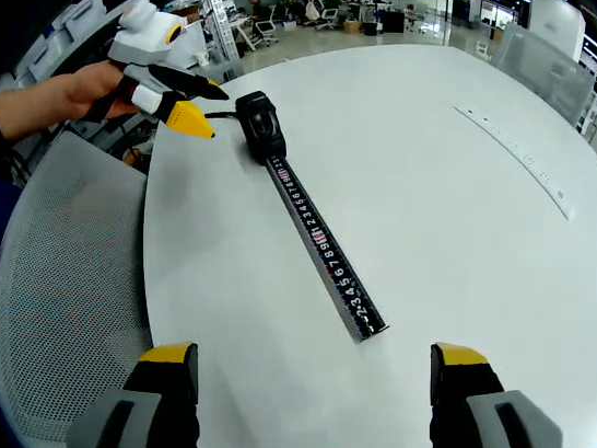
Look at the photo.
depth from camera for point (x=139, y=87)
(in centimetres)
Depth: 16 cm.
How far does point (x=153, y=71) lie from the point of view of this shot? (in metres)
Maybe 0.20 m.
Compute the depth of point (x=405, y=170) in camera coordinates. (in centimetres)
It's 26 cm away.
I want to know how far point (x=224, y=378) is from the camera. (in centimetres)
17 cm, roughly.
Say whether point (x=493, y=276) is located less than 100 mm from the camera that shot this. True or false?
false
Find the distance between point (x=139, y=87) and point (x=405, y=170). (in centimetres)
Just about 31 cm.
